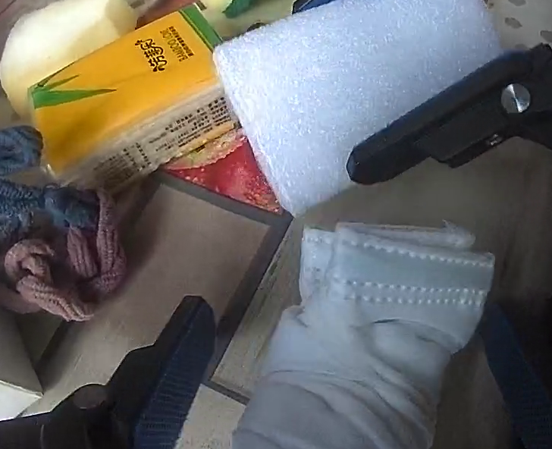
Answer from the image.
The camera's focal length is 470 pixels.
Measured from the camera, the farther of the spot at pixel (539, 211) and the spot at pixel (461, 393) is the spot at pixel (539, 211).
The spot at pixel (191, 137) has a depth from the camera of 16 cm.
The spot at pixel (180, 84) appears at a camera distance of 14 cm.
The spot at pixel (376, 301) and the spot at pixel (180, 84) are 9 cm apart.
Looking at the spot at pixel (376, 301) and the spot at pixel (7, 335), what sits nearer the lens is the spot at pixel (376, 301).
